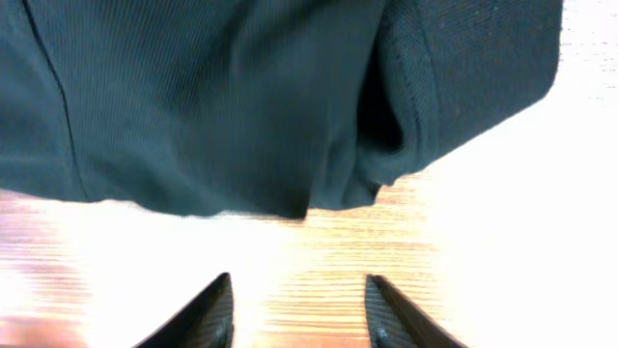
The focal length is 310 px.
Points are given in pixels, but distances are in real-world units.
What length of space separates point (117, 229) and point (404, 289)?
215 mm

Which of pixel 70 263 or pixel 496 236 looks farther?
pixel 70 263

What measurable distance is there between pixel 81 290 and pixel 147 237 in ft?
0.42

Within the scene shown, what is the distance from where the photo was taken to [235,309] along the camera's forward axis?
28.1cm

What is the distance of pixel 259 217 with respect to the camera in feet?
0.65

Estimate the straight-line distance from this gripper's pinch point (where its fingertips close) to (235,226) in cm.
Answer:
12.1

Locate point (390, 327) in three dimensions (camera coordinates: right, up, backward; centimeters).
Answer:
(1.9, -3.5, -7.1)

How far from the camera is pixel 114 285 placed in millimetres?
274

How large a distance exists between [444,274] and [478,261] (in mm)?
24

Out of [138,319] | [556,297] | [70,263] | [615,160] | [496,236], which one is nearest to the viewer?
[615,160]

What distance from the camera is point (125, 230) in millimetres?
221

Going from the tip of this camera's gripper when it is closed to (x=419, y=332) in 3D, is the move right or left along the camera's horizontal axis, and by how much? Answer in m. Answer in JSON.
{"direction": "right", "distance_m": 0.022}

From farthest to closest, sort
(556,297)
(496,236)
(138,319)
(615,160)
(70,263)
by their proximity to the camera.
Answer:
(138,319) > (70,263) > (556,297) > (496,236) > (615,160)

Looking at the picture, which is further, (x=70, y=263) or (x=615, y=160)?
(x=70, y=263)

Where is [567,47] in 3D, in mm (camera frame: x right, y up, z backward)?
(103, 49, -122)

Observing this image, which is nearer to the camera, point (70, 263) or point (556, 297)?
point (556, 297)

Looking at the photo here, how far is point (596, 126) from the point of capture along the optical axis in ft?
0.46

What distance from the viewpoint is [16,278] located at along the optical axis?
0.28 m

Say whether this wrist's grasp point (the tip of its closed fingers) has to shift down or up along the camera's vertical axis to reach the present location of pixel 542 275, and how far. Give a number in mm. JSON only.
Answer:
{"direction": "down", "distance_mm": 36}

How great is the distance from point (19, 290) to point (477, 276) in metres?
0.40

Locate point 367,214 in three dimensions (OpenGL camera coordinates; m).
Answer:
(0.037, -0.025, -0.190)

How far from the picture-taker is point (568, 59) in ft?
0.41

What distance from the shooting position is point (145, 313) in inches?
11.93

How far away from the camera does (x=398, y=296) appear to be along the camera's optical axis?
0.08m

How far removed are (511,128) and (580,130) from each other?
3.1 cm

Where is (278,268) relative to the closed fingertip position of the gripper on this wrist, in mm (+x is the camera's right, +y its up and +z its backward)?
(-20, -36, -139)
